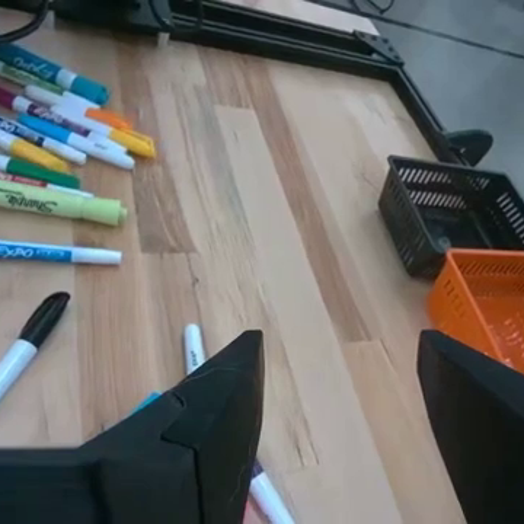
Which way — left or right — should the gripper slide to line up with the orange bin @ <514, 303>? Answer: right
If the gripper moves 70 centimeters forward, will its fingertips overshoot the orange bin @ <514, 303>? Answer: yes
